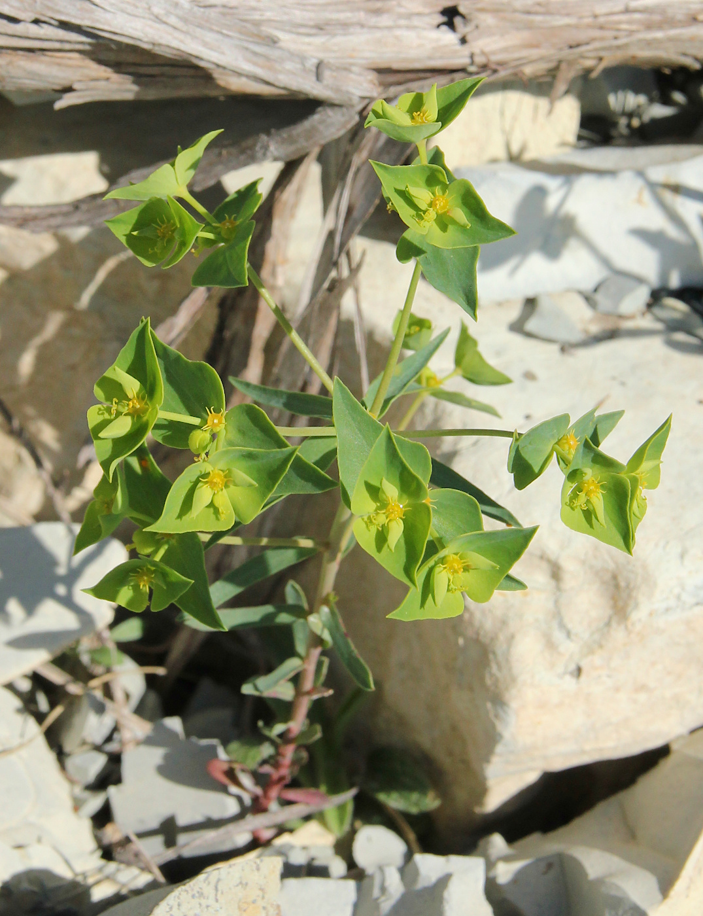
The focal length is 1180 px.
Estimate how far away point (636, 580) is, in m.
0.314
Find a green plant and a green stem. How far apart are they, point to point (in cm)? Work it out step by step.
Green plant: at (350, 432), depth ≈ 22.5 cm
Green stem: at (396, 341), depth ≈ 24.7 cm
Gap across the image ≈ 2.1 cm
Depth gap = 24.7 - 22.5 = 2.2 cm
Straight-line distance = sqrt(gap across the image^2 + depth gap^2) = sqrt(2.1^2 + 2.2^2) = 3.0 cm
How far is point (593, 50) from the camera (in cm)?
36.7
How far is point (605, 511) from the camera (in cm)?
23.5
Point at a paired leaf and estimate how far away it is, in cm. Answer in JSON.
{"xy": [391, 510], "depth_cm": 22.4}
